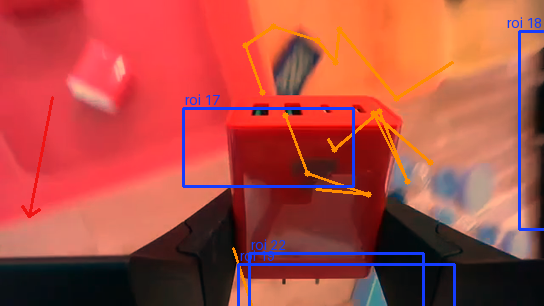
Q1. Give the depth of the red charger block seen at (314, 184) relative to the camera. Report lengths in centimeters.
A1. 7.7

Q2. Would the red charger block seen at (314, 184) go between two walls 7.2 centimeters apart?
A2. yes

